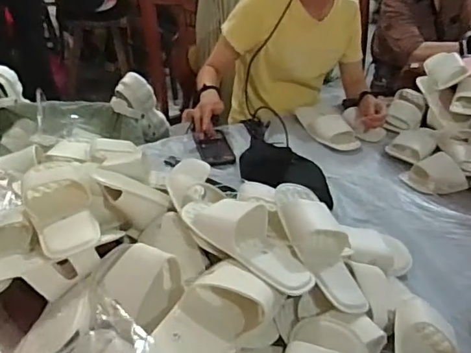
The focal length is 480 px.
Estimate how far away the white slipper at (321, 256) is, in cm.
77.8
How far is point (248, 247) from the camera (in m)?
0.699
